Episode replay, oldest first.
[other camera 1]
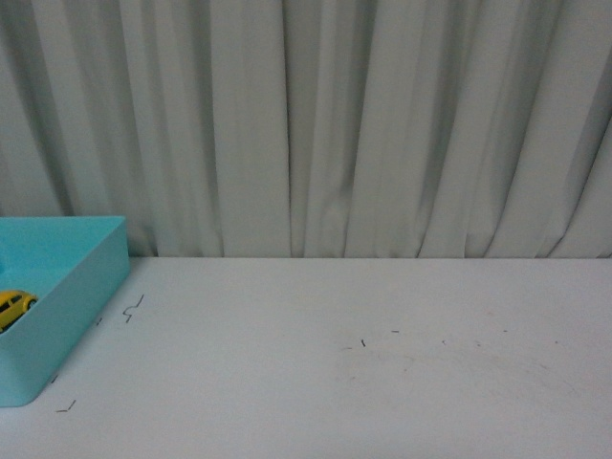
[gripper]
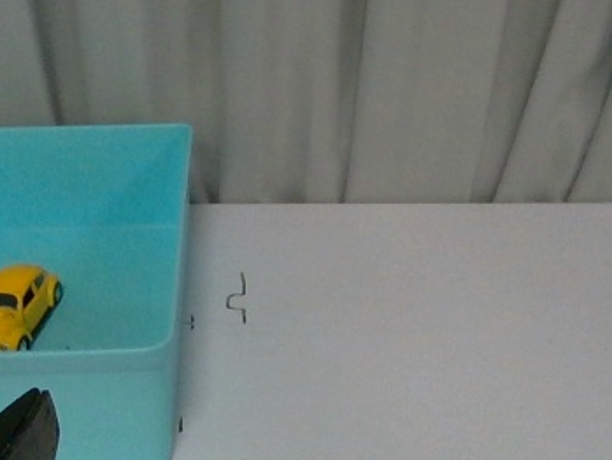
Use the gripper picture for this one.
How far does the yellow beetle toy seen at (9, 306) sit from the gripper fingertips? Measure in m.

about 0.409 m

